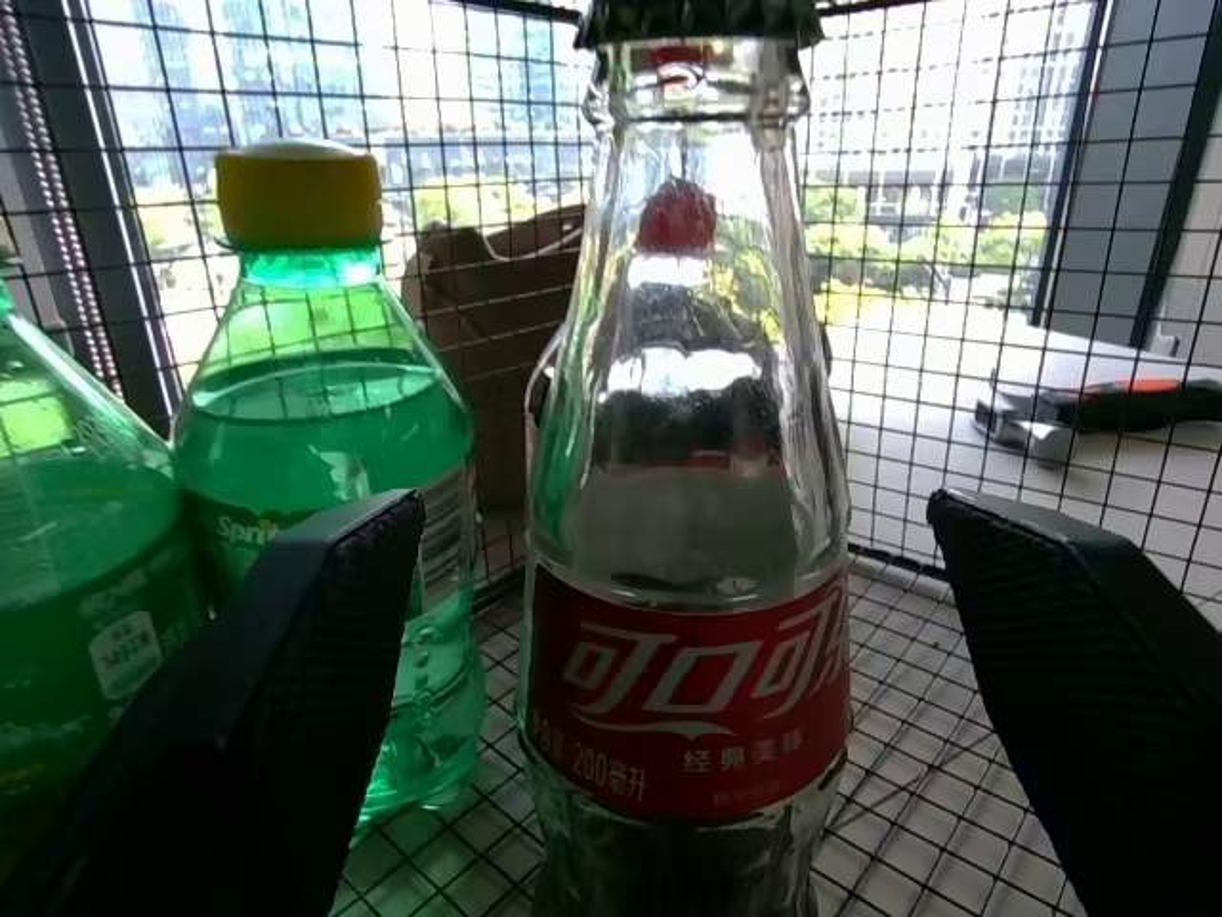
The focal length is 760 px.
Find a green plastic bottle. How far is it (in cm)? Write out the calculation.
Location: (335, 459)
Opposite edges: (202, 527), (472, 426)
Size in pixels = √((472 - 202)² + (527 - 426)²) = 288 px
Real size ≈ 6.0 cm
Distance = focal length × real size / size in pixels = 760 × 6.0 / 288 = 15.8 cm
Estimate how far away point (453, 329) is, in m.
0.318
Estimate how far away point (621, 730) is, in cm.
10.1
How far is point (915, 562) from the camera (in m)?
0.326
